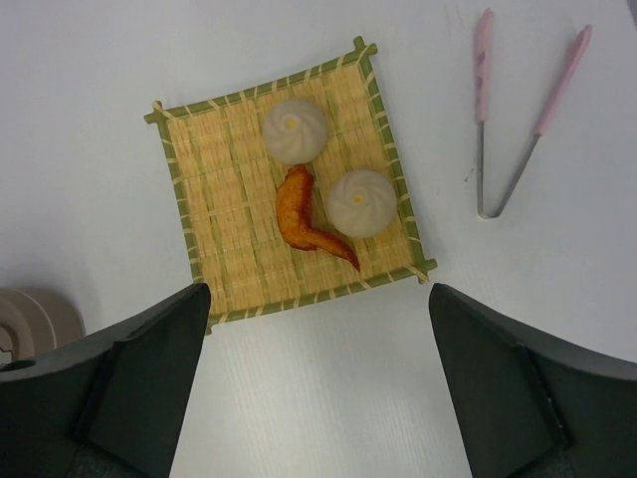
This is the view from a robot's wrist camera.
Q: Please report the distance between the lens and the point at [30, 112]. [cm] Use a full sentence.
A: From the viewpoint of this photo, the point at [30, 112] is 41.1 cm away.
Q: What is the distance between the camera and the point at [124, 410] in cm? Answer in a sentence.
A: The distance from the camera to the point at [124, 410] comes out to 8.8 cm.
Q: quick check: the point at [549, 247] or the point at [71, 116] closer to cam? Use a full sentence.
A: The point at [549, 247] and the point at [71, 116] differ in depth, and the closer of them is the point at [549, 247].
Q: Let me check the distance from the point at [124, 410] to the point at [253, 184]. [cm] Use a full sentence.
A: In the real scene, the point at [124, 410] and the point at [253, 184] are separated by 29.7 cm, point to point.
Q: Need depth of the point at [253, 184] from the camera. [cm] Use a full sentence.
A: The point at [253, 184] has a depth from the camera of 36.9 cm.
Q: Depth reading at the point at [508, 299] in cm? Use a full sentence.
A: From the lens, the point at [508, 299] is about 33.7 cm away.
Q: Estimate the camera's range to the point at [80, 178]. [cm] Use a full sentence.
A: The point at [80, 178] appears at a camera distance of 39.8 cm.
